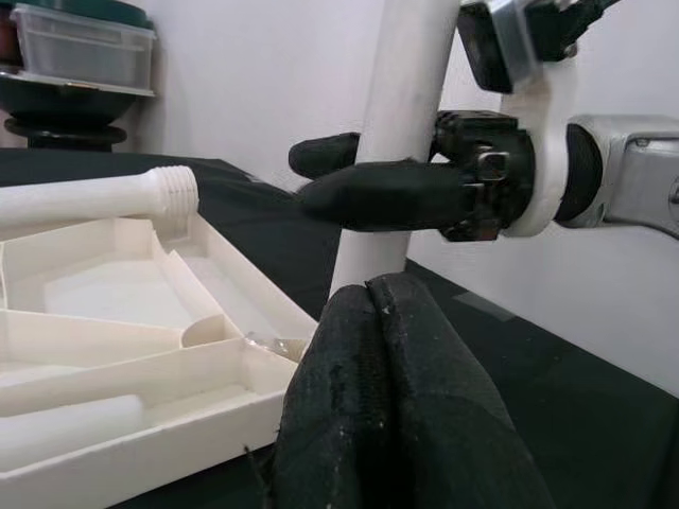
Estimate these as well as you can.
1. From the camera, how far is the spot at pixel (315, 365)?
About 0.070 meters
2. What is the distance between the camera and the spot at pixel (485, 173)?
About 0.190 meters
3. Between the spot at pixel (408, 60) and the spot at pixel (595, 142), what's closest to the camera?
The spot at pixel (408, 60)
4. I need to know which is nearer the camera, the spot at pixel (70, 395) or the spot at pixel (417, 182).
The spot at pixel (417, 182)
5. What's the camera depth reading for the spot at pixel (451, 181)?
About 0.182 meters
